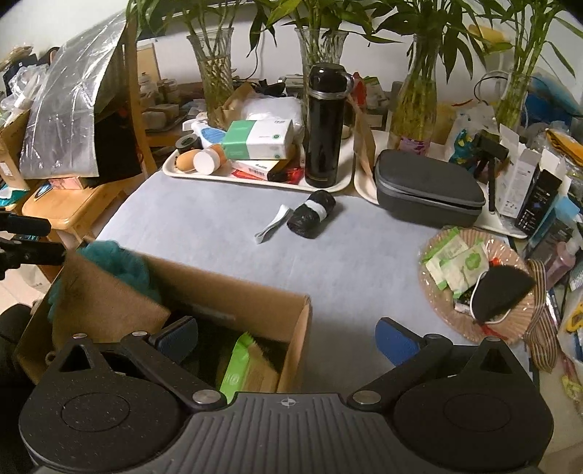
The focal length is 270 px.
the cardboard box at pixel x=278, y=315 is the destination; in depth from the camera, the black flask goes closer
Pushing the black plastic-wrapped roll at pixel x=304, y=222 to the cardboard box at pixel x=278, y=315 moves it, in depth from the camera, closer
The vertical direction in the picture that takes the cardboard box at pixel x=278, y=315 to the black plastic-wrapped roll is up.
